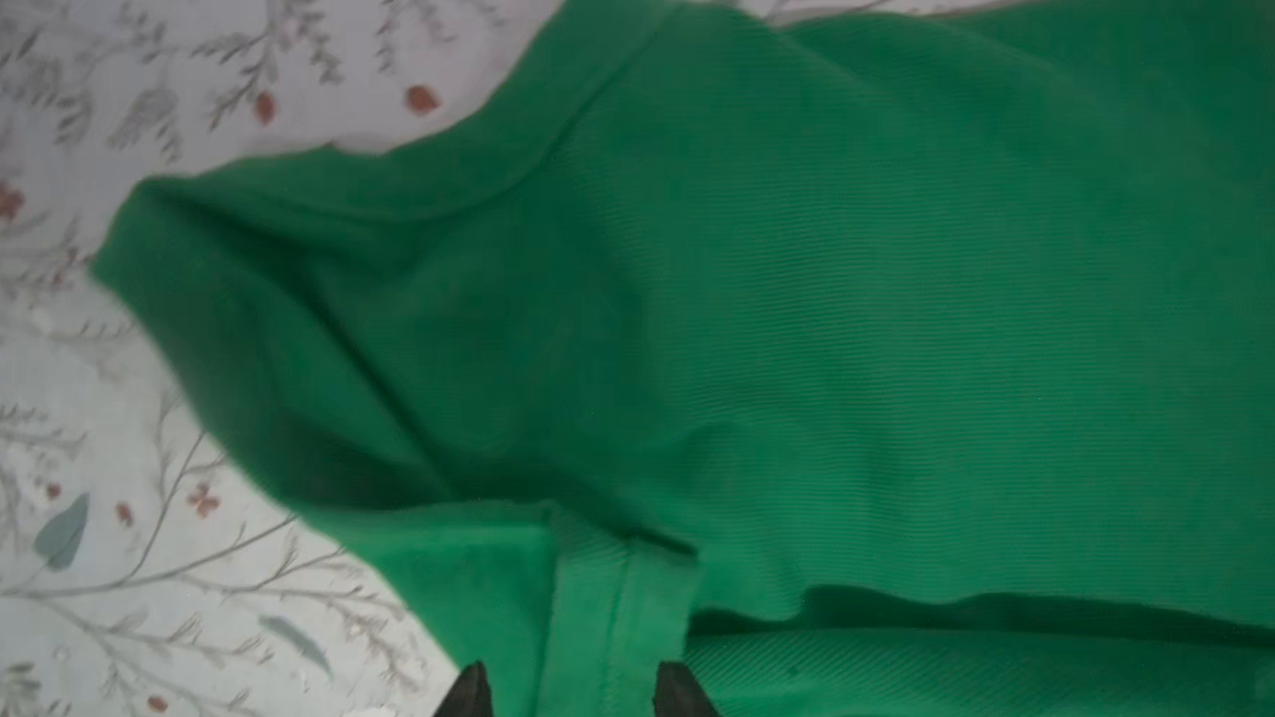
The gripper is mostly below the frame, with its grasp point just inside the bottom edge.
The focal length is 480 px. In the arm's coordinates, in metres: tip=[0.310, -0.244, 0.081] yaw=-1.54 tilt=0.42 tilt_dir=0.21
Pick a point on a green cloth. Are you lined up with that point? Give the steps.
Green cloth: pixel (786, 363)
Going straight down, the gripper lands at: (594, 591)
Gap right in the image ≈ 0.060 m
Gap up in the image ≈ 0.065 m
Image right, in the arm's axes = (cos(yaw), sin(yaw)) = (cos(-1.54), sin(-1.54)) = (0.031, -1.000)
Image up, in the arm's axes = (-sin(yaw), cos(yaw)) = (1.000, 0.031)
Move = gap right × image right + gap up × image up = 0.060 × (0.031, -1.000) + 0.065 × (1.000, 0.031) = (0.067, -0.058) m
New position = tip + move = (0.310, -0.244) + (0.067, -0.058) = (0.377, -0.302) m
Distance to move = √(0.067² + (-0.058)²) = 0.089 m
Lined up (within 0.02 m)? 0.089 ≥ 0.02, so no
